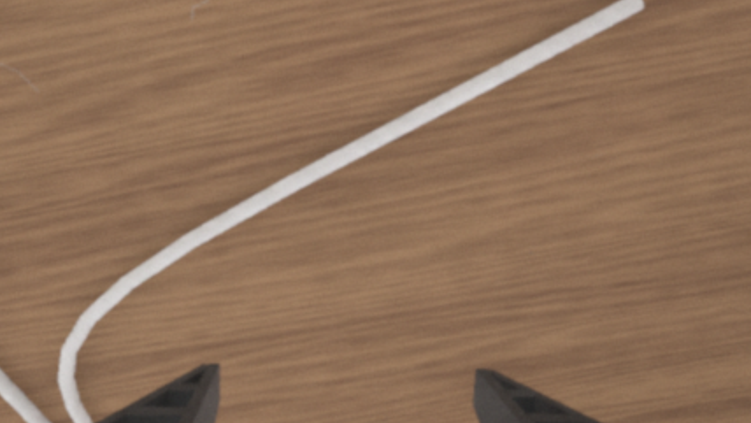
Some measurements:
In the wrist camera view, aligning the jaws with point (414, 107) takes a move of 2 centimeters to the right and 7 centimeters up.
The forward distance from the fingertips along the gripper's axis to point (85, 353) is 5 centimeters.
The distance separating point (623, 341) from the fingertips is 13 centimeters.
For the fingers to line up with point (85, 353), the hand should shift 9 centimeters to the left.
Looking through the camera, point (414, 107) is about 17 centimeters away.
